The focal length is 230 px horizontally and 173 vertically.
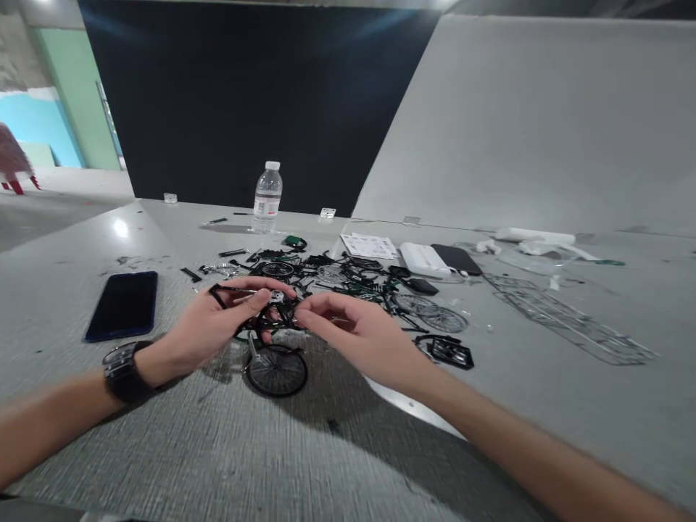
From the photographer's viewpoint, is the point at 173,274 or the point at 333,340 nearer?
the point at 333,340

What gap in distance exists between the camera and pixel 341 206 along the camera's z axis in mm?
825

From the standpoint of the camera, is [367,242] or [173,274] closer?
[173,274]

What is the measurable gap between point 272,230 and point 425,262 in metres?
0.357

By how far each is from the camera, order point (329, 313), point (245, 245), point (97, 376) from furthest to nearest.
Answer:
point (245, 245) > point (329, 313) > point (97, 376)

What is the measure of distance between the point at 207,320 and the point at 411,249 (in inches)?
20.68

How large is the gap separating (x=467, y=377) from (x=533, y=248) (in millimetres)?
673

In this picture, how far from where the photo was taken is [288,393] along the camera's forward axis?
226mm

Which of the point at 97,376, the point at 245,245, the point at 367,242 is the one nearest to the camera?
the point at 97,376

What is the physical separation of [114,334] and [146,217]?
50.3 cm

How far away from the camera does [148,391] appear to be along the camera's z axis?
14.4 centimetres

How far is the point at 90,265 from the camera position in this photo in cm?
26.7

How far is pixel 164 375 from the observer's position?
0.149 metres

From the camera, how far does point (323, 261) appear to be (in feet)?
1.639

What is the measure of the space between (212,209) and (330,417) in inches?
28.42

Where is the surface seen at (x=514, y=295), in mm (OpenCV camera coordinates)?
(287, 83, 578)

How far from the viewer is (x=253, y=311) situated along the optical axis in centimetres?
19.9

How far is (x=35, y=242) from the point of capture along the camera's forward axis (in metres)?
0.275

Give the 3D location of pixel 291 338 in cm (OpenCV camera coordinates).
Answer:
(-7.0, 13.2, 28.9)

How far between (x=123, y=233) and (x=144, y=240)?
7.8cm

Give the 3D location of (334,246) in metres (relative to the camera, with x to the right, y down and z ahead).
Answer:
(-0.032, -0.046, 0.583)

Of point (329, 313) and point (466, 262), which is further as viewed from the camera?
point (466, 262)

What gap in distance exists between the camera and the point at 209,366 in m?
0.215
